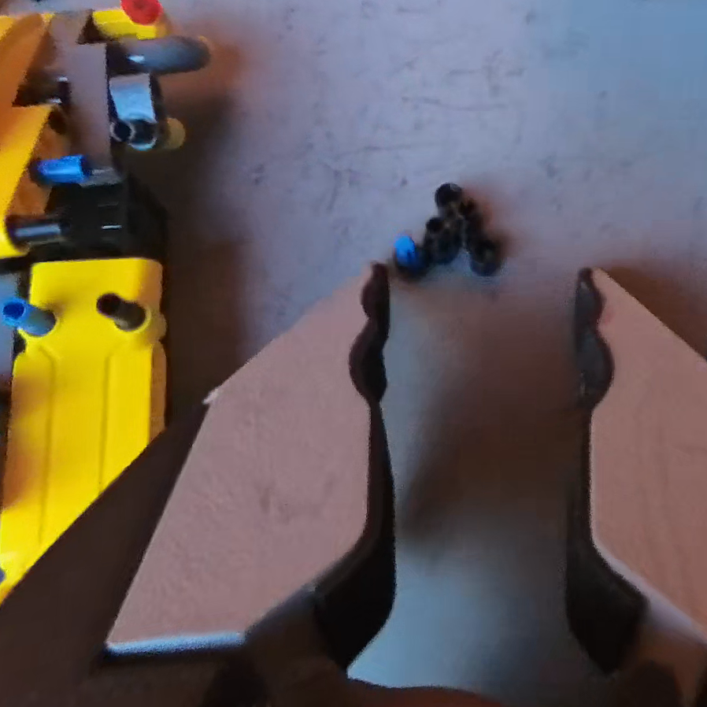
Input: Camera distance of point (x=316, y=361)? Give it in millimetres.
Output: 104mm.
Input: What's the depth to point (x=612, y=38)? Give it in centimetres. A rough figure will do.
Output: 16cm.
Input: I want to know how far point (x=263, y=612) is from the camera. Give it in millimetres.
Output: 69mm.
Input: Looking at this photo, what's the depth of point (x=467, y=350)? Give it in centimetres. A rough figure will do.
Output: 15cm.
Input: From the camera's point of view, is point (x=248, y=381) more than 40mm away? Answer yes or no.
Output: Yes.
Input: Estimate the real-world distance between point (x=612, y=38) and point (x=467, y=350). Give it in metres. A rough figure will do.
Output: 0.09m.
